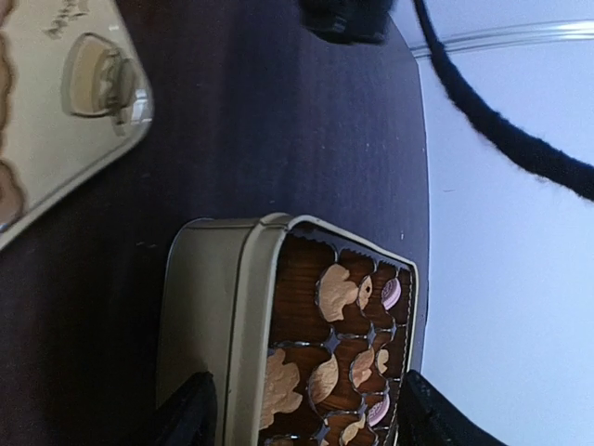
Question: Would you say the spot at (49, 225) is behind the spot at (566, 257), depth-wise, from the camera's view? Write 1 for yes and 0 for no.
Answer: 0

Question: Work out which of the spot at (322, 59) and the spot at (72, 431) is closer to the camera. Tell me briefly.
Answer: the spot at (72, 431)

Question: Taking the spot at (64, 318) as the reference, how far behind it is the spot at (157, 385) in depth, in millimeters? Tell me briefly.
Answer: Around 27 mm, I think.

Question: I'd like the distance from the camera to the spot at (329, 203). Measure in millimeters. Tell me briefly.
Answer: Around 231 mm.

